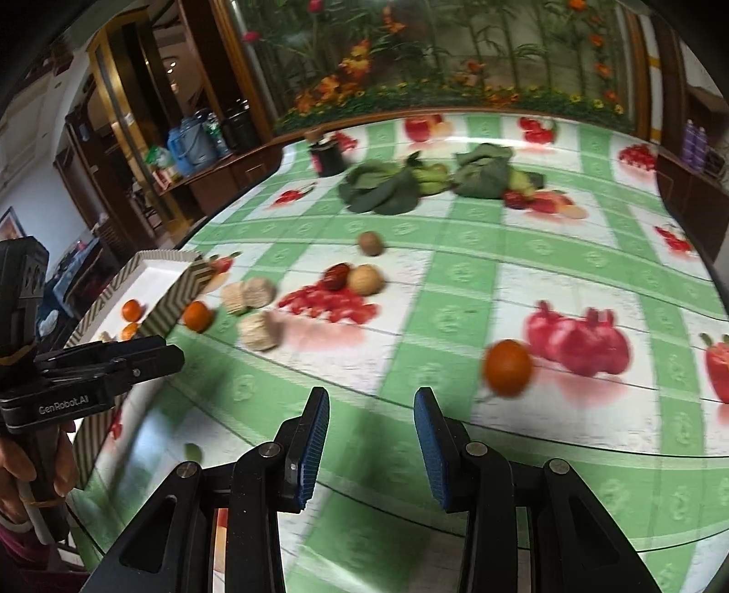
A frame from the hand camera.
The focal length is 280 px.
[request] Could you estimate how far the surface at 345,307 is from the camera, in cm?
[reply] 21.8 cm or so.
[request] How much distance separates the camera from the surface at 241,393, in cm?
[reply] Estimated at 18.3 cm.
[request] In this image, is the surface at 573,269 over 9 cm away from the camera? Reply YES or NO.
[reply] YES
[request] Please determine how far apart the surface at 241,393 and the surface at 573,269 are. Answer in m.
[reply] Around 0.285 m.
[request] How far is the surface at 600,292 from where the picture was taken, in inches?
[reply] Estimated at 6.6 in.
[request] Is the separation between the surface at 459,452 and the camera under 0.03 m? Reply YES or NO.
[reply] NO
